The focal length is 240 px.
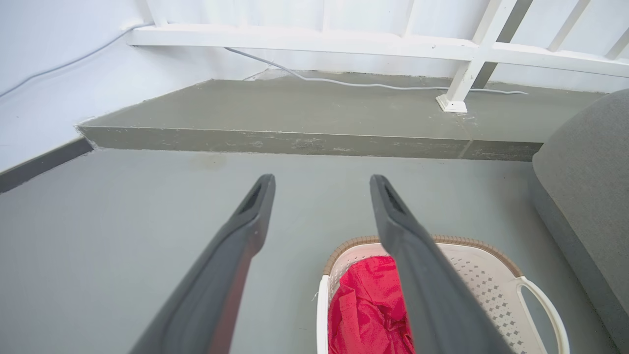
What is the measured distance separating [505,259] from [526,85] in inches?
33.62

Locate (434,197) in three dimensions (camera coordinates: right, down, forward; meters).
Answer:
(0.294, 0.070, 0.579)

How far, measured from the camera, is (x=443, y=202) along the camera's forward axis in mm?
571

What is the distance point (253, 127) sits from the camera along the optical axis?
62.0 cm

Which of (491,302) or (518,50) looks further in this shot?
(518,50)

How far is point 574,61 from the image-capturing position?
23.21 inches

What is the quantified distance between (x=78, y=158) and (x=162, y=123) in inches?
10.38

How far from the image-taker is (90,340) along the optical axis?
14.33 inches

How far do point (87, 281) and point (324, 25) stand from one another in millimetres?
721

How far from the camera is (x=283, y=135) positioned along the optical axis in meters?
0.614

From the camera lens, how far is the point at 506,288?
0.338 metres

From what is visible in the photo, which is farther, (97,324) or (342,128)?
(342,128)

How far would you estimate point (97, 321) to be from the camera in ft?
1.256

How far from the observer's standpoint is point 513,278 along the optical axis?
329 millimetres

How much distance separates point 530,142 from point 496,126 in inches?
3.75

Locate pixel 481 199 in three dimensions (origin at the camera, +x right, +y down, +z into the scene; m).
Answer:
(0.413, 0.077, 0.579)

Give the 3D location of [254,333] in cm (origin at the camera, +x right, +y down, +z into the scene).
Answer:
(-9.7, 27.2, 38.7)

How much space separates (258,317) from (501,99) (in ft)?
3.110

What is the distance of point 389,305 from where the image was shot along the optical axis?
0.344 m

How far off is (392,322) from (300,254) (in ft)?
0.654
